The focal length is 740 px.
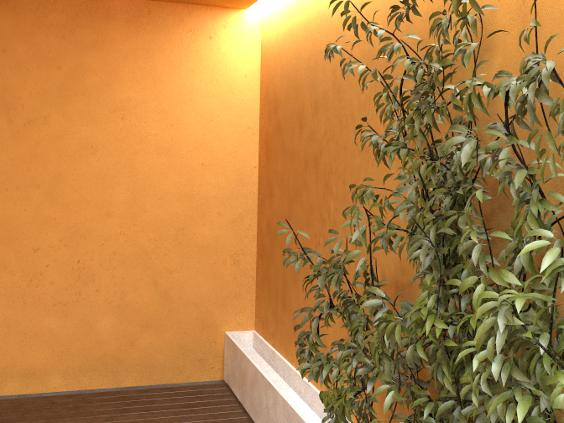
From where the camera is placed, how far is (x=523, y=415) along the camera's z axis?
1735 millimetres

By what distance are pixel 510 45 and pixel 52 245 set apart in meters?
4.08

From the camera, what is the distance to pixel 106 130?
5.73 meters

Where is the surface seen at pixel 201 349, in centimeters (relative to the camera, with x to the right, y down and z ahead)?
(-65, 112, 607)

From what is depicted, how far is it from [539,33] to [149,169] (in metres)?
3.89

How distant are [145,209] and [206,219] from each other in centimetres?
49

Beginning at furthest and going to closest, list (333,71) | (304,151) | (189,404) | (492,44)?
(189,404) → (304,151) → (333,71) → (492,44)

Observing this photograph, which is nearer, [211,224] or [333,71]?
[333,71]

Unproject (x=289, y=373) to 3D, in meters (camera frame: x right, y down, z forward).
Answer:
(0.06, 1.12, 5.13)

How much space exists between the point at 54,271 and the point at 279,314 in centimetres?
174

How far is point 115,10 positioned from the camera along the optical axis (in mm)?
5682

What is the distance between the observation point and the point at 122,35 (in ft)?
18.7

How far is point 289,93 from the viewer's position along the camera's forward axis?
522 centimetres

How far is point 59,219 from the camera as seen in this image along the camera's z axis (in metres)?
5.69

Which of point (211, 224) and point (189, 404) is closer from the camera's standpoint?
point (189, 404)

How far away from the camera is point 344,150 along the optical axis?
419 cm

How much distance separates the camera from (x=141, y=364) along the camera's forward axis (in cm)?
594

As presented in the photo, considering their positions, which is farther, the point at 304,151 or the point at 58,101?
the point at 58,101

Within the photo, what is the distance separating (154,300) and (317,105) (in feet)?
7.35

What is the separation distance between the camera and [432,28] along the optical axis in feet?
8.77

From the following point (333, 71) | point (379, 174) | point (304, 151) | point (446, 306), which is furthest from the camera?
point (304, 151)

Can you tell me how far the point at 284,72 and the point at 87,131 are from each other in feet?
5.13

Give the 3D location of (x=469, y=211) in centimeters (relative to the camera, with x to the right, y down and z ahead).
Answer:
(50, 0, 196)
